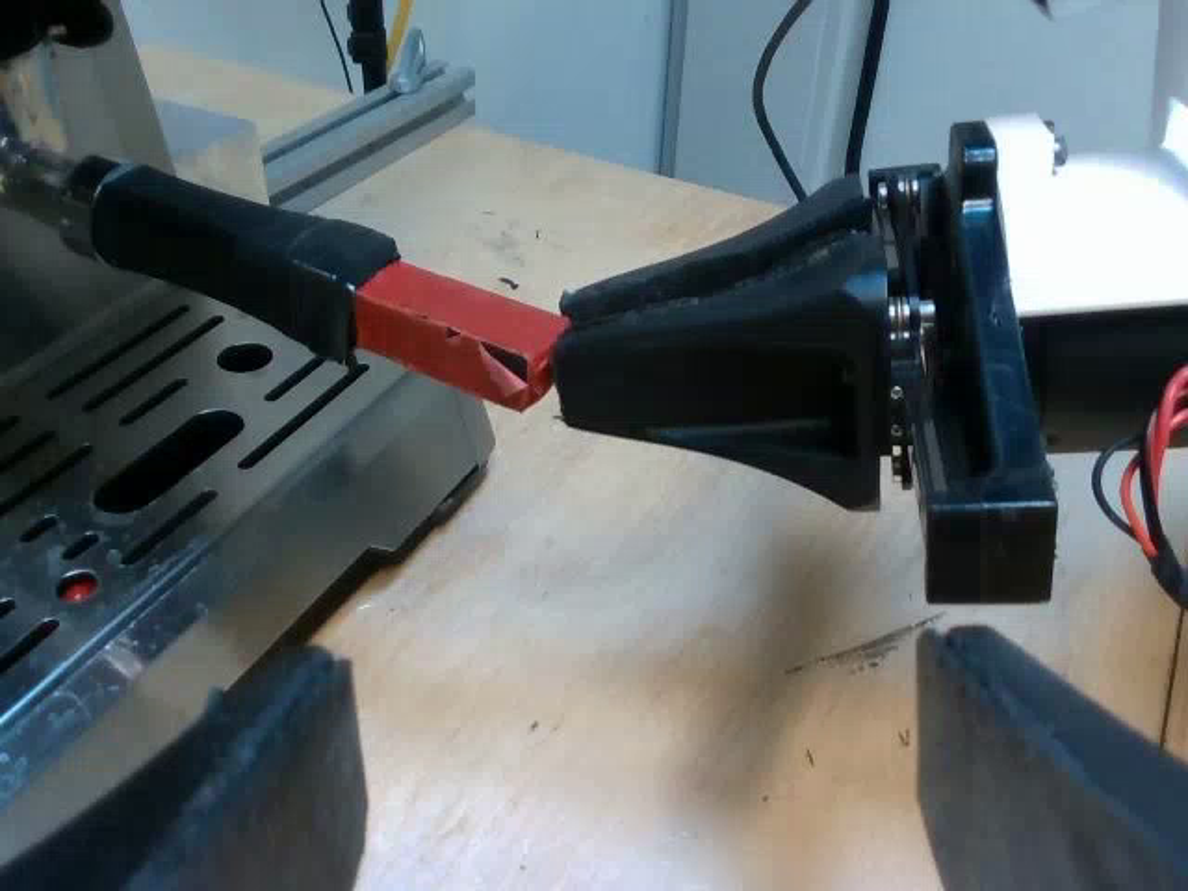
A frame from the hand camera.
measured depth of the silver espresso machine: 34.3 centimeters
